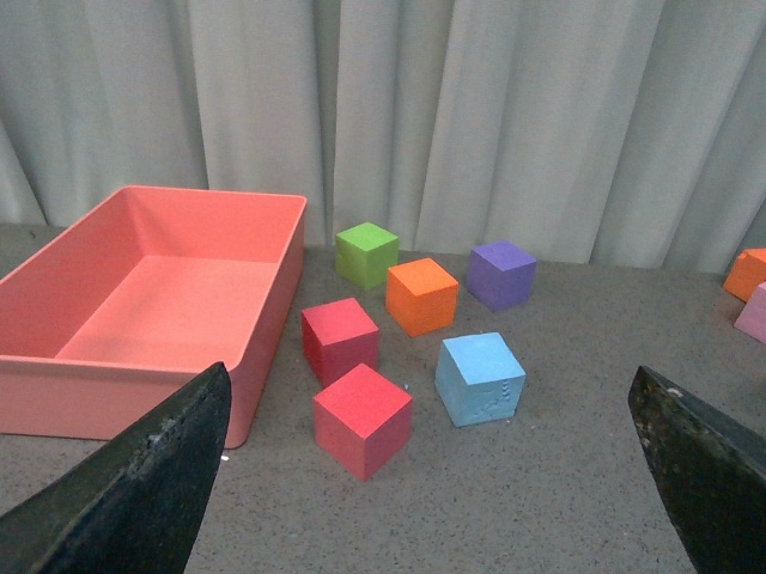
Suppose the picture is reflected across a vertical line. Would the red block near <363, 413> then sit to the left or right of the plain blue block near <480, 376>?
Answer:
Right.
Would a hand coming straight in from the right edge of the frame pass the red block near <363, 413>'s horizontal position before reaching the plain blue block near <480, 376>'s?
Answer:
No.
